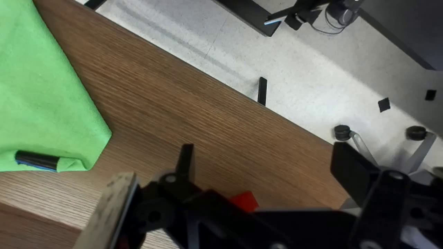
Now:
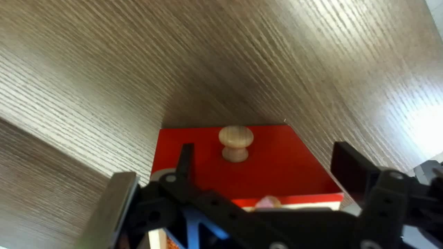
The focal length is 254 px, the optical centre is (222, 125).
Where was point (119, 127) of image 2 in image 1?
hidden
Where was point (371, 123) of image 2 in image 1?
[303, 184]
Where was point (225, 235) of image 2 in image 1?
on the gripper
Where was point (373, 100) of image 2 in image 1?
[297, 172]
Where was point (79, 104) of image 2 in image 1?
hidden
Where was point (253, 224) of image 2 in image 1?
on the gripper
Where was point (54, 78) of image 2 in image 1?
hidden
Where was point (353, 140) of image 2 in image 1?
[299, 196]
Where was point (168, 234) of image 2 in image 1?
on the gripper
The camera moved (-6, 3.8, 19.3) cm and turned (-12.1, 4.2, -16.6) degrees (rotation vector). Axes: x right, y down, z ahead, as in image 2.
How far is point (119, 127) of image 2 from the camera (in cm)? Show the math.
Same point in image 1: hidden, so can't triangulate
Depth ≈ 22.1 cm
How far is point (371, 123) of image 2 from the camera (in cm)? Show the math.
Same point in image 1: (303, 184)
Lens distortion: small
With the camera's turn undone = (303, 184) rotated by (12.1, -4.2, 16.6) degrees = (269, 146)
Disparity in x = 269 - 371 = -102 px
Pixels from centre = 269 - 222 = 47 px
Depth = (focal length · move right - pixels from centre · move ahead) / disparity = (254 · (-6) - 47 · 19.3) / (-102) = (-1524 - 907.1) / (-102) = -2431.1 / (-102) = 23.8 cm
